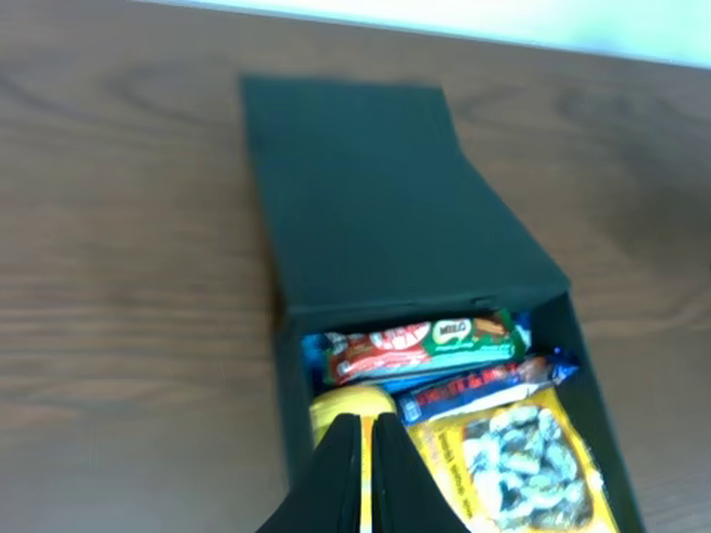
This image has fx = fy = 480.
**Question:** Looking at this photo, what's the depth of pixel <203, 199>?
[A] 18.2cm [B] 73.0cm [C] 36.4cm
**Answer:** C

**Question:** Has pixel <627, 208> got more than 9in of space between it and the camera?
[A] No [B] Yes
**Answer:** B

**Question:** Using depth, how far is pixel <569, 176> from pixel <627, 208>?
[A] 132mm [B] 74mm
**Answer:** B

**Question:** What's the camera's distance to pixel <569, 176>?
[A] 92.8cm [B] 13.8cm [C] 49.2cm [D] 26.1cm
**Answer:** C

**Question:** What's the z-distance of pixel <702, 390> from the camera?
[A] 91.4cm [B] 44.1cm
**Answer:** B

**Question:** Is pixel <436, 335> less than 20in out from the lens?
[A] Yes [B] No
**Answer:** A

